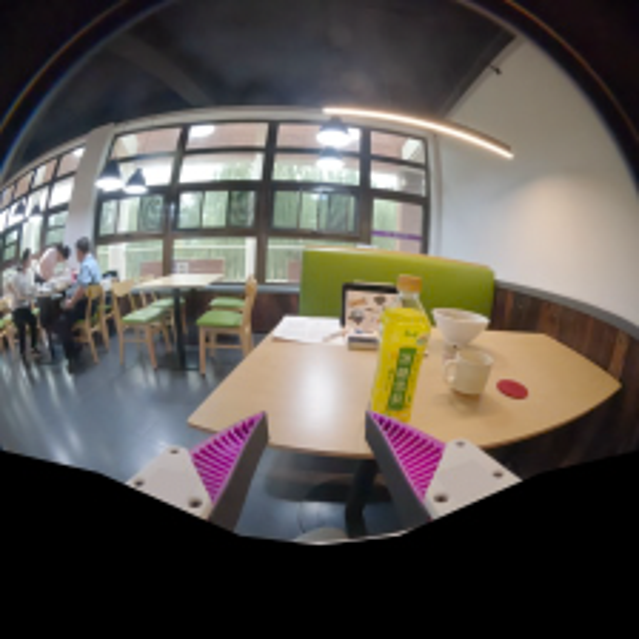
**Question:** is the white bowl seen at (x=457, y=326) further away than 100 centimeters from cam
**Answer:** No

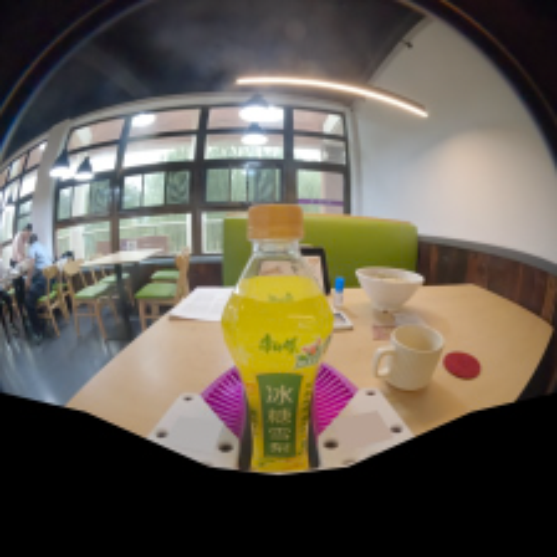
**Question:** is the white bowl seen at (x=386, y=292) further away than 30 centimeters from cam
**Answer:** Yes

